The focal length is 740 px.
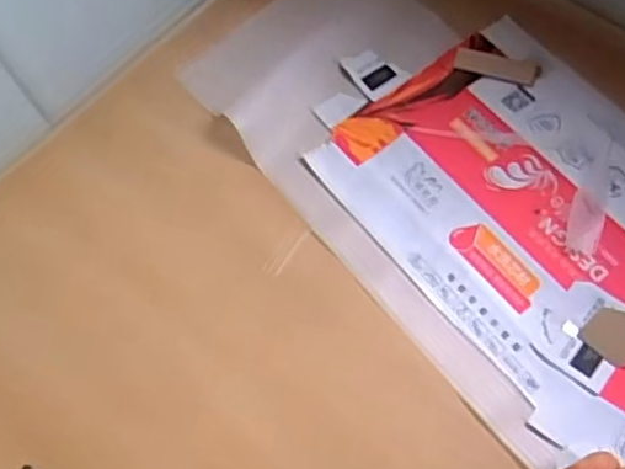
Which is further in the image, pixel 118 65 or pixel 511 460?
pixel 118 65

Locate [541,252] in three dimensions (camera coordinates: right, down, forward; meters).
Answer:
(0.503, 0.040, 1.604)

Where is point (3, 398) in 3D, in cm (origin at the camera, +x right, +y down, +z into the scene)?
(-66.0, 35.0, 160.9)

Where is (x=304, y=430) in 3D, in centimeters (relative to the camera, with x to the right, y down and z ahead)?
(-1.6, 40.2, 152.0)

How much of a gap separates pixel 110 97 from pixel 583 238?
1.164 m

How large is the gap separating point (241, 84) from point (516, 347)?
2.976ft

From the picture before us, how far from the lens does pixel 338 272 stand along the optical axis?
168.1cm

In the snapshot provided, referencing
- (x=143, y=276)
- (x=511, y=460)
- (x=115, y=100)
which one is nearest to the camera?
(x=511, y=460)

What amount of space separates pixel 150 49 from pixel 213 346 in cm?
77.0

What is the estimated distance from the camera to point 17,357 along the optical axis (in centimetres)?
162.8

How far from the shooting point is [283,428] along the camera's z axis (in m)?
1.518

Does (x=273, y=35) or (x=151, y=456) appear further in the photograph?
(x=273, y=35)

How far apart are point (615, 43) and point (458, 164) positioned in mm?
446

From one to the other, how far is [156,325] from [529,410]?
808 millimetres

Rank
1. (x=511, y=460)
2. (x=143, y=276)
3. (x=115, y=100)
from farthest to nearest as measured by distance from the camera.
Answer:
(x=115, y=100), (x=143, y=276), (x=511, y=460)

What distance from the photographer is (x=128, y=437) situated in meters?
1.542

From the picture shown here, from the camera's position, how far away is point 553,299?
61.05 inches

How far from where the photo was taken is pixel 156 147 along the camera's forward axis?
179.8 cm

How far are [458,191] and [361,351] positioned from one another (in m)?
0.432

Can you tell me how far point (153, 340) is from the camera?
161.7 centimetres

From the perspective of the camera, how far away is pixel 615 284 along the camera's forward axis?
5.020 feet

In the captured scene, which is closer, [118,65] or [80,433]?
[80,433]

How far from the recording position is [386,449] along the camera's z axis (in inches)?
58.89
